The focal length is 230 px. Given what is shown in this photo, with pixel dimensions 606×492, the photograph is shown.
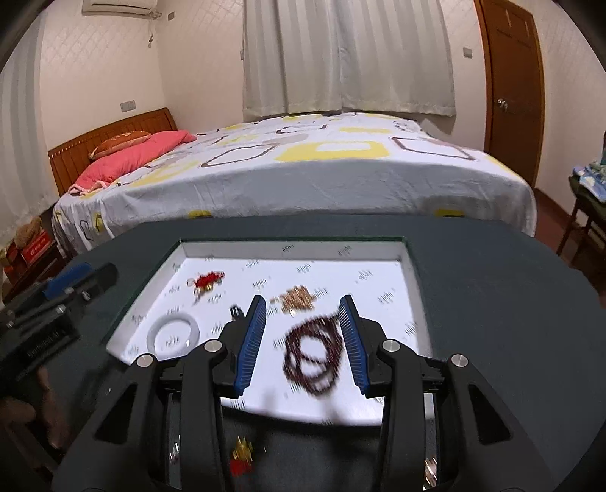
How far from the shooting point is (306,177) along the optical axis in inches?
17.94

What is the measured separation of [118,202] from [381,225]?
2.613 feet

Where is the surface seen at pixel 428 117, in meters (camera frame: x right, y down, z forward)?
(0.974, -0.979, 1.427)

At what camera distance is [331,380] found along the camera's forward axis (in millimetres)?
170

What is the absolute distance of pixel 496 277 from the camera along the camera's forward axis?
23.5 centimetres

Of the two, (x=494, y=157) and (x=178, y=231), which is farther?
(x=494, y=157)

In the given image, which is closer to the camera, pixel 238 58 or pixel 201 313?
pixel 201 313

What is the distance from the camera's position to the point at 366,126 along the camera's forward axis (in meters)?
0.871

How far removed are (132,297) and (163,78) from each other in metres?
2.398

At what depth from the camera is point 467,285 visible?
23.6 cm

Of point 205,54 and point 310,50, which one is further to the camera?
point 205,54

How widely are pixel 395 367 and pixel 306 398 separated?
0.428 ft

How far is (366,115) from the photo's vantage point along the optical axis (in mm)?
1407

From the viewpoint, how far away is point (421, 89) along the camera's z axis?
4.165 ft

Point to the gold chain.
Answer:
(297, 299)

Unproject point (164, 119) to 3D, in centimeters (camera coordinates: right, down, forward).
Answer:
(-130.8, -117.1, 168.5)

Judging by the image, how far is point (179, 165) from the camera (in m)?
0.732

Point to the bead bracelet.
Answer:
[313, 356]

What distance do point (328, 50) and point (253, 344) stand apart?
1.827m
